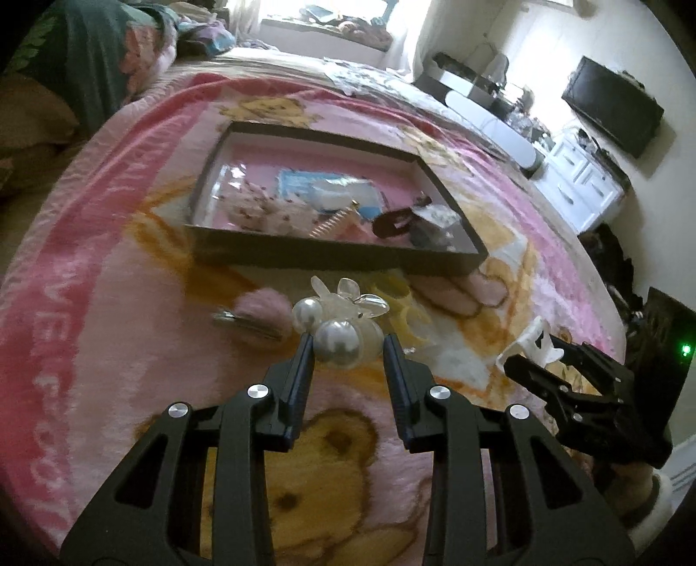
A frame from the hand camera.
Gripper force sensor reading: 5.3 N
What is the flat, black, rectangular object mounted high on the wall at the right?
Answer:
A television.
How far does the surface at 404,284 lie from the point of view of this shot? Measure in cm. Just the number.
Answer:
23.7
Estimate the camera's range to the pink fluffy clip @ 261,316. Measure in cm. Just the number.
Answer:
15.4
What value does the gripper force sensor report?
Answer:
5.3 N.
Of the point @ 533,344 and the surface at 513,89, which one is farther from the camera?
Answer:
surface at 513,89
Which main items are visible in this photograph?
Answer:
A bed, a patterned blanket, a shallow box, hair accessories, grippers, a television and a white cabinet.
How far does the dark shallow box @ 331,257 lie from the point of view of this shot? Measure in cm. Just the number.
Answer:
21.9
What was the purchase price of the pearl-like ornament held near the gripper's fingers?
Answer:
The price of the ornament cannot be determined from the photograph.
